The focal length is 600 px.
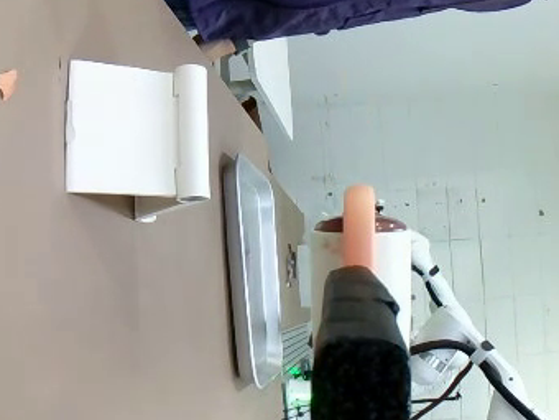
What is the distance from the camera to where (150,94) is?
1.521 ft

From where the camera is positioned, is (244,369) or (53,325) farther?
(244,369)

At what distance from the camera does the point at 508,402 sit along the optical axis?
1.069m

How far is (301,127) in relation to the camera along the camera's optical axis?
4.267 meters

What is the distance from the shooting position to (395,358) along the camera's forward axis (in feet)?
0.335

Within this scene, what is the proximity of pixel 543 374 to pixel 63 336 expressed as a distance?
3840 mm

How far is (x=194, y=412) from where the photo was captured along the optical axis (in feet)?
2.139

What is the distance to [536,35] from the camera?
127.20 inches

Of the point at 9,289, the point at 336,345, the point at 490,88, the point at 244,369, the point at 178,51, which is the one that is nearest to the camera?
the point at 336,345

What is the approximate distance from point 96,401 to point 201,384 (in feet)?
0.916

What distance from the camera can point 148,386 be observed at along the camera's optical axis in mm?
531

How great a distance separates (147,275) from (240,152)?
0.517 m

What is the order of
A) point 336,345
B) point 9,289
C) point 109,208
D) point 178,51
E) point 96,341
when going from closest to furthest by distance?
1. point 336,345
2. point 9,289
3. point 96,341
4. point 109,208
5. point 178,51

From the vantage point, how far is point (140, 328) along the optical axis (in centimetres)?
53.1

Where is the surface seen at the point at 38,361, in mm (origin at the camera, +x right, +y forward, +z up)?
(-156, 354, -93)

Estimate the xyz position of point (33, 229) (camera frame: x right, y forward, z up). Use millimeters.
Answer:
(-161, 370, -10)

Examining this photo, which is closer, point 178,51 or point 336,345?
point 336,345

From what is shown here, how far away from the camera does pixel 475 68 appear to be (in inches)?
145.72

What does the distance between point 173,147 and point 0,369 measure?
0.726 feet

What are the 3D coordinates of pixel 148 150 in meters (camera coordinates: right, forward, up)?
(-0.101, 0.454, 0.047)

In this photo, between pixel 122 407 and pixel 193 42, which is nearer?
pixel 122 407

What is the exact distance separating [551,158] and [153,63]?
3780 millimetres

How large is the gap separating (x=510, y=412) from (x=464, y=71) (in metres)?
3.102
